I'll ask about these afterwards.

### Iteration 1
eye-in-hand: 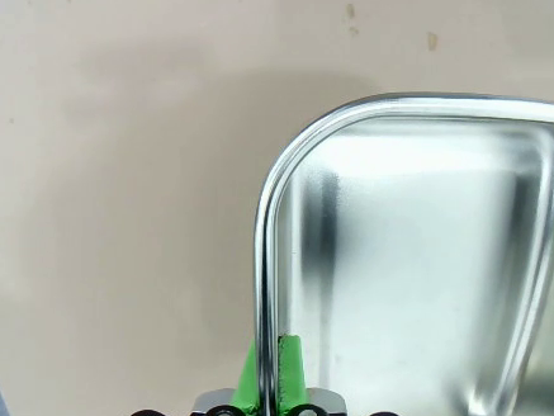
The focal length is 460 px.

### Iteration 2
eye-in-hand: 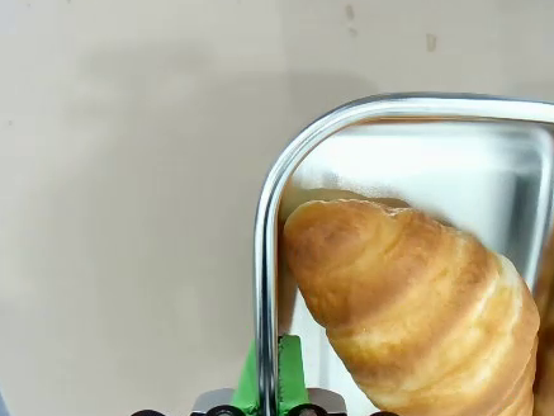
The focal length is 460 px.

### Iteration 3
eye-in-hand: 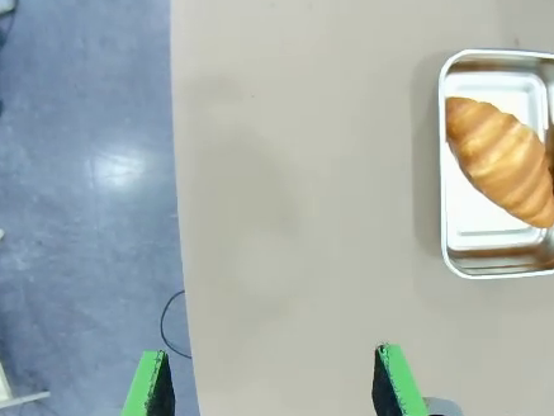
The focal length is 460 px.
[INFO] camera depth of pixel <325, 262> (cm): 42
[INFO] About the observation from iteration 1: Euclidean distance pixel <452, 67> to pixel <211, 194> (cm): 18
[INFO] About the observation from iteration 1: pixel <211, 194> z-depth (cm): 31
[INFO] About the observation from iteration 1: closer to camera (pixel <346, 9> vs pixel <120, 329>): pixel <346, 9>
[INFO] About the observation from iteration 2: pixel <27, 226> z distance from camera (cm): 31
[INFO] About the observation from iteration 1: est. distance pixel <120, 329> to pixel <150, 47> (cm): 20
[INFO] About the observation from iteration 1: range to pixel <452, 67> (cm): 29
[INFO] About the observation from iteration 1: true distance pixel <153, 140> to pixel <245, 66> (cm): 8
